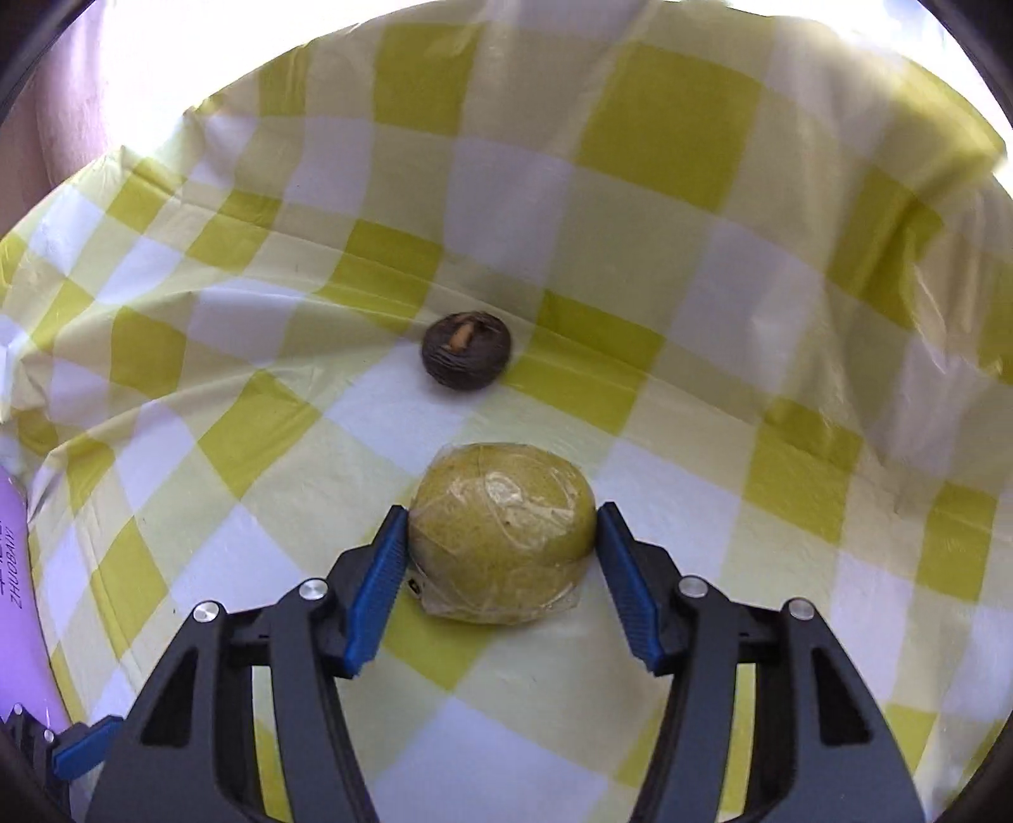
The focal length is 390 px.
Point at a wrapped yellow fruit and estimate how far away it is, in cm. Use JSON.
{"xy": [503, 532], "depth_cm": 10.0}
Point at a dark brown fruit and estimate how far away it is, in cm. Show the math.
Pixel: (466, 354)
Edge pixels: (420, 357), (512, 347)
Span in pixels = √((512 - 420)² + (357 - 347)²) = 93 px
True span ≈ 3.9 cm
Distance from the camera = focal length · true span / span in pixels = 390 · 3.9 / 93 = 16.4 cm
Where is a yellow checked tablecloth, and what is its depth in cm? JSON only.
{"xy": [633, 252], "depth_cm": 13.5}
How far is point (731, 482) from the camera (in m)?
0.137
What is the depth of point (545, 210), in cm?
14.0
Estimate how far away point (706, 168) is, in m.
0.102
